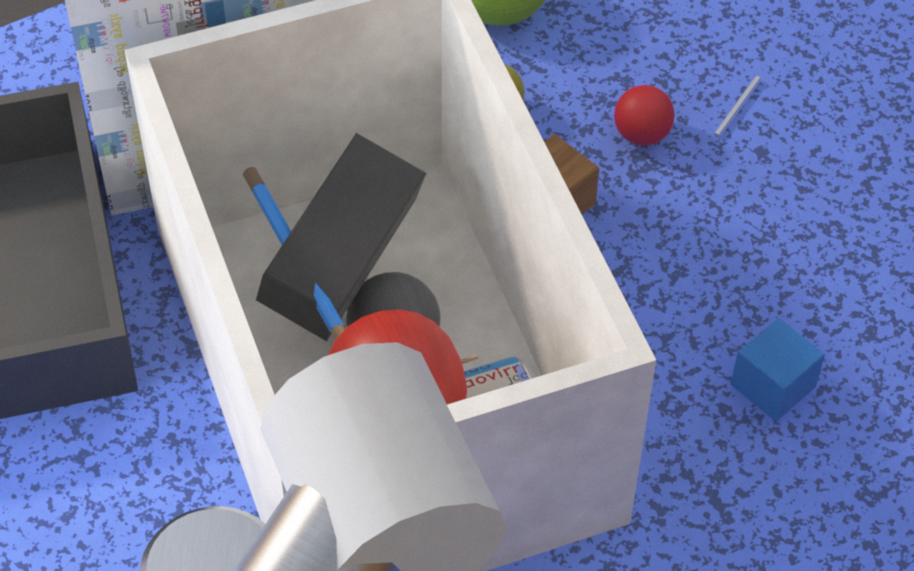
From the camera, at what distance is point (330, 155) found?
4.125ft

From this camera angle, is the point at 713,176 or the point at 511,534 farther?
the point at 713,176

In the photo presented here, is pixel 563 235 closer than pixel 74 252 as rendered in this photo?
Yes

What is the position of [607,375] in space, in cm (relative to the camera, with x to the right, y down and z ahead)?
(7.6, 4.6, 100.7)

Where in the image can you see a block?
(340,234)

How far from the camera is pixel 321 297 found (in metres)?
1.135

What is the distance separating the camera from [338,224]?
1159mm

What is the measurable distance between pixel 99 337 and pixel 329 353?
162mm

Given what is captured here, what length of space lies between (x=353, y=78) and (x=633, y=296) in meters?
0.221

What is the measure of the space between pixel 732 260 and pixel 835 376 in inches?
4.10

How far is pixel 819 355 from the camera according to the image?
1176 millimetres

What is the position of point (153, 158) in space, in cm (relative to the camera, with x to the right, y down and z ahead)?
(-17.7, -7.4, 115.8)

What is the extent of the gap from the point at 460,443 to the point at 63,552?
0.486m

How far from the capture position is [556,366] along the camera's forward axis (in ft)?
3.823

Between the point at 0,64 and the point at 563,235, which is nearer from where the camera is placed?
the point at 563,235

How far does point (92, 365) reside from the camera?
116.9 centimetres

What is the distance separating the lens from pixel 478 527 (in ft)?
2.326

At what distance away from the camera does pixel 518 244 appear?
1169 millimetres
